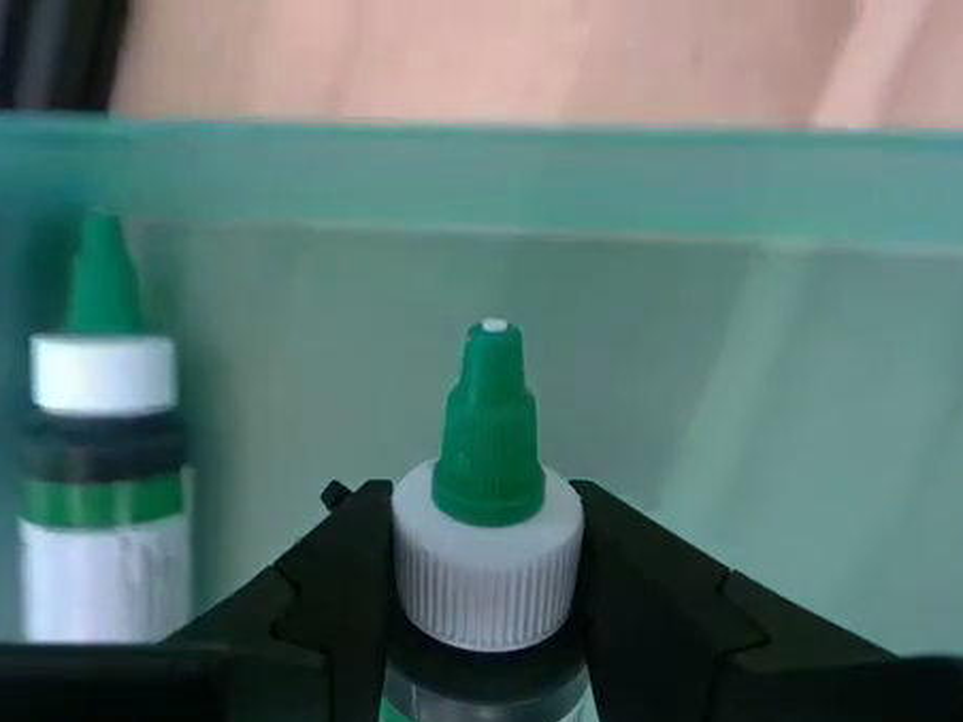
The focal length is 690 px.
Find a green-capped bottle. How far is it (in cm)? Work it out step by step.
Position in the image: (488, 501)
Edges: (396, 539), (578, 553)
Size in pixels = sqrt((578 - 396)^2 + (553 - 539)^2) = 183 px
True size: about 2.3 cm
Depth = focal length * true size / size in pixels = 690 * 2.3 / 183 = 8.7 cm
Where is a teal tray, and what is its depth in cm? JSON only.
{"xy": [789, 384], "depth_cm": 14.1}
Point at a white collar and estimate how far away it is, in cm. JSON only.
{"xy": [488, 586], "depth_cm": 8.1}
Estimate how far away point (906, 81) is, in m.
0.13
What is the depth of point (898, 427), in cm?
13.9
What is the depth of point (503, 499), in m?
0.09
